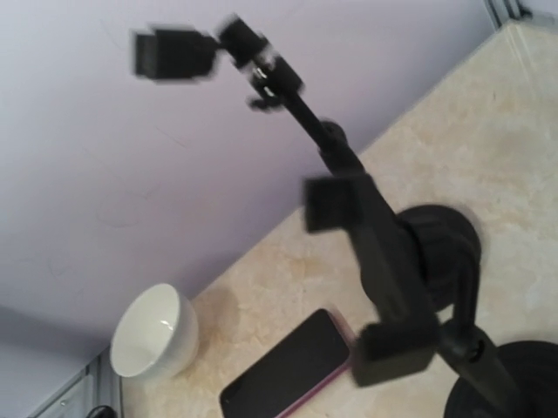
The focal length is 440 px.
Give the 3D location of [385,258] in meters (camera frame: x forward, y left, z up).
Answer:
(0.133, -0.034, -0.015)

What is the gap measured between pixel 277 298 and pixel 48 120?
323 mm

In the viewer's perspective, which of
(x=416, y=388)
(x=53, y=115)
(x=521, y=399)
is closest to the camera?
(x=521, y=399)

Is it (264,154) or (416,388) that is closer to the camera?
(416,388)

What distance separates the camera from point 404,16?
52.2 cm

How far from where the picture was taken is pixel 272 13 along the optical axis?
1.560 feet

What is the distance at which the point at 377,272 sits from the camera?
5.44 inches

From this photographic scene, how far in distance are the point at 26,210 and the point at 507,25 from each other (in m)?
0.65

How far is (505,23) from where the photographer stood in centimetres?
54.1

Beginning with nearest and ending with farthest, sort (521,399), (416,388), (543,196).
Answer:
(521,399) < (416,388) < (543,196)

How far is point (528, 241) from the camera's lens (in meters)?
0.33

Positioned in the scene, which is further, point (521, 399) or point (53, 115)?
point (53, 115)

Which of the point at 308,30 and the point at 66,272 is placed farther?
the point at 66,272

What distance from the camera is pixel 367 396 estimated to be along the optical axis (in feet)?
1.12

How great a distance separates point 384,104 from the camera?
574 millimetres

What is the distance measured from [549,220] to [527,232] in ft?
0.07

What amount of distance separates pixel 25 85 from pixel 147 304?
29.2cm

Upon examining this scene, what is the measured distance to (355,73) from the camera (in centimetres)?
54.1

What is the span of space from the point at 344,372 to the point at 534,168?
0.816 feet

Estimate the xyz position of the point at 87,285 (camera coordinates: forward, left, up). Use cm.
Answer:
(57.9, 25.7, -10.4)

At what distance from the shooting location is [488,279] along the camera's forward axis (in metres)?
0.34

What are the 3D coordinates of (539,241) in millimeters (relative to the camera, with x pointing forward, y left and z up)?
(325, -212, -26)

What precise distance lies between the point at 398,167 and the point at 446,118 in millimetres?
81
